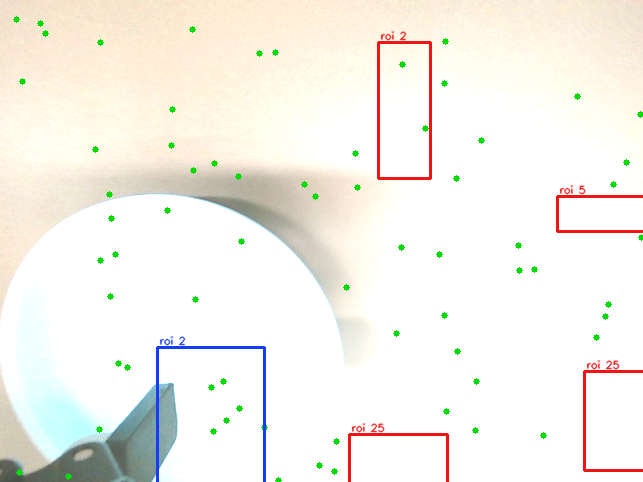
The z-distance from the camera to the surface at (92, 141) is 0.213 metres.
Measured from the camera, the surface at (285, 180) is 0.209 metres away.
